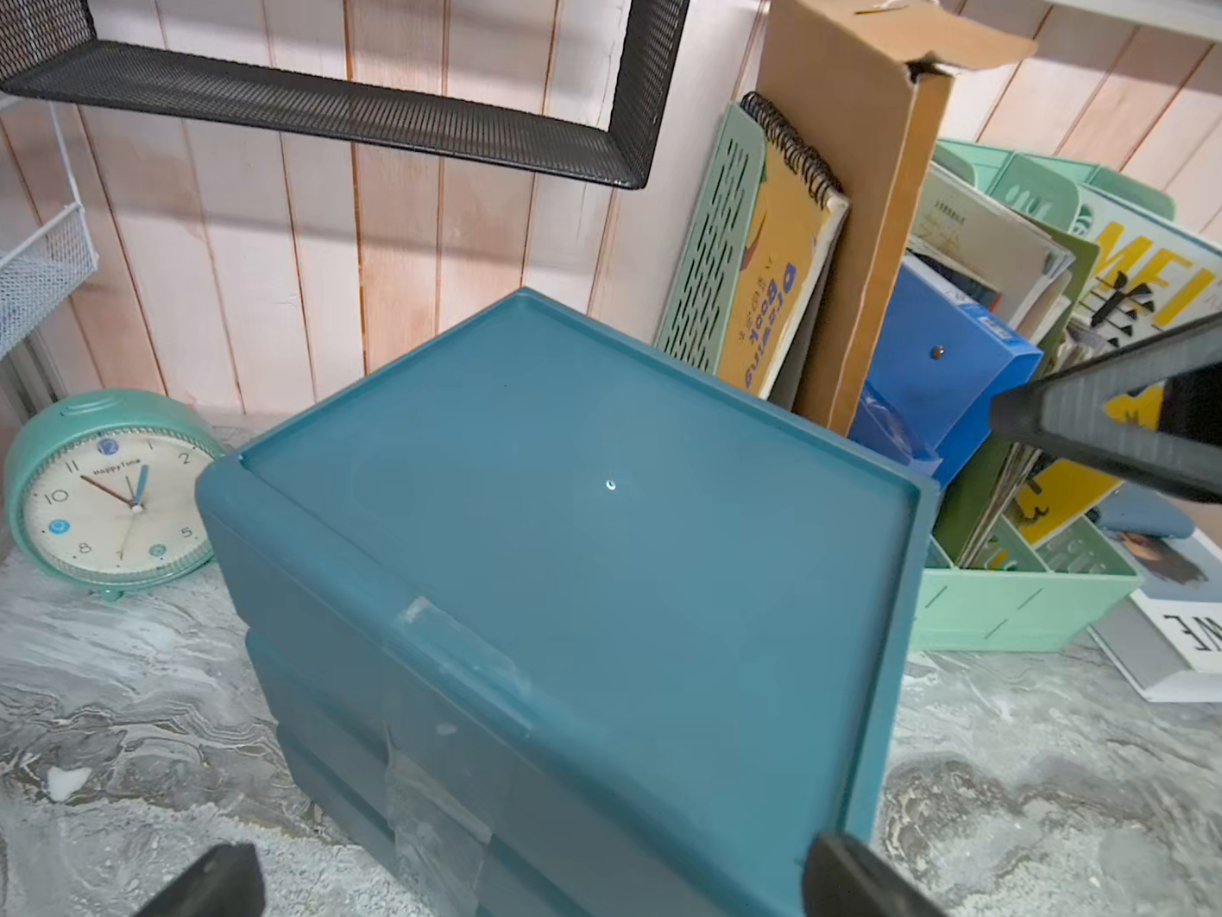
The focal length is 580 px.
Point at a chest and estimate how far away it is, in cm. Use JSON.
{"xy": [571, 557], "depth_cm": 17.7}
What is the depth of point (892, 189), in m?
0.235
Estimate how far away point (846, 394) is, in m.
0.300
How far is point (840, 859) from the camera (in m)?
0.089
